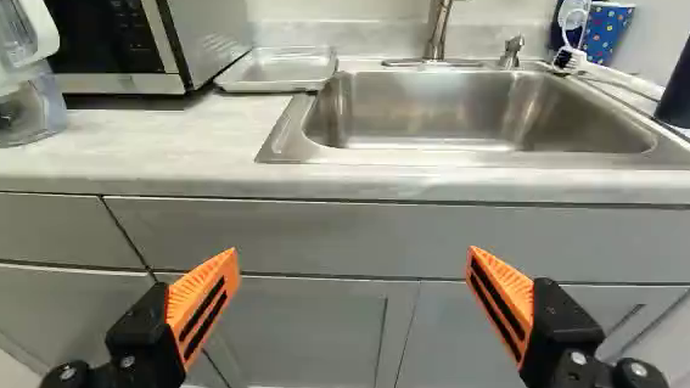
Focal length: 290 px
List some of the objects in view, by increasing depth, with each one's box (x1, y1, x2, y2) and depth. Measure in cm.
blue polka dot cup: [580, 1, 636, 66], 60.8 cm
clear plastic tray: [215, 46, 337, 92], 69.8 cm
metal faucet: [498, 34, 524, 71], 71.8 cm

